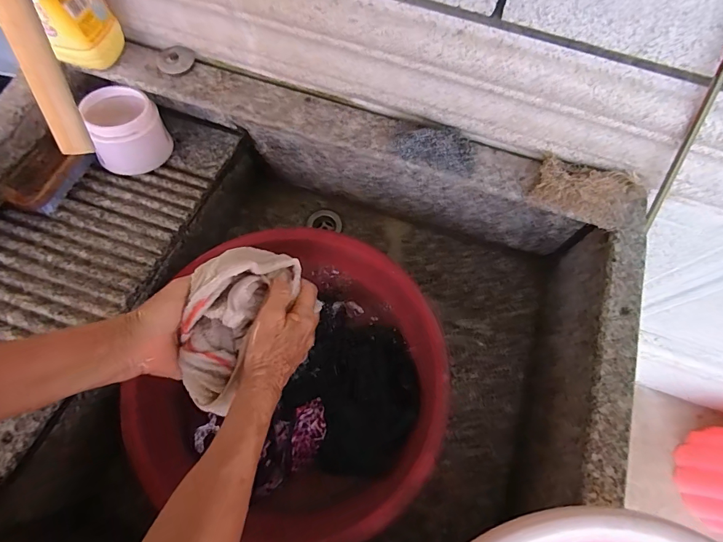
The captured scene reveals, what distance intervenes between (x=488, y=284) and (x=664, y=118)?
13.12 inches

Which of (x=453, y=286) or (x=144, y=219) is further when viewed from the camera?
(x=453, y=286)

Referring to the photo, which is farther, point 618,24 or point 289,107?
point 289,107

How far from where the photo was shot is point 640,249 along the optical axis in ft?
1.491

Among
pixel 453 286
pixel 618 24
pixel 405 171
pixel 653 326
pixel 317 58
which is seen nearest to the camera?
pixel 618 24

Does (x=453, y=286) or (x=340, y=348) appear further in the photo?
(x=453, y=286)

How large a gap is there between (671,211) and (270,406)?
0.522 metres

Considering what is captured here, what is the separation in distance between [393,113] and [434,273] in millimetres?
262

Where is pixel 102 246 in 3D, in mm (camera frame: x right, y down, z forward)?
(-331, -31, 515)

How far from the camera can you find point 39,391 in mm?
315

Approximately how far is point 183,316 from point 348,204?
0.390 metres

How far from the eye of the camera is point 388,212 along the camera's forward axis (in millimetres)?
695

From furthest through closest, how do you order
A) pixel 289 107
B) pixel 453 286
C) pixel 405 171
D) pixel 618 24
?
1. pixel 453 286
2. pixel 405 171
3. pixel 289 107
4. pixel 618 24

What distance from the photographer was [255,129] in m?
0.611

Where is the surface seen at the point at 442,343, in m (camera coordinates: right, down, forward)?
(0.104, 0.093, 0.521)

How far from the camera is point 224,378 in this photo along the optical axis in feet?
1.277

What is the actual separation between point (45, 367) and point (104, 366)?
4.1cm

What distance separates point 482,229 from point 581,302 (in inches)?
7.69

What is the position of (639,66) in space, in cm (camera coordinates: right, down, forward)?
(24.7, -18.2, 35.9)

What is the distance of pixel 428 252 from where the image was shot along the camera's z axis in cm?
67.3

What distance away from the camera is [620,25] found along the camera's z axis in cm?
33.8

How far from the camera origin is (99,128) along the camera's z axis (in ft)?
1.664

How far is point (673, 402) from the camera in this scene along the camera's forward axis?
1117 millimetres
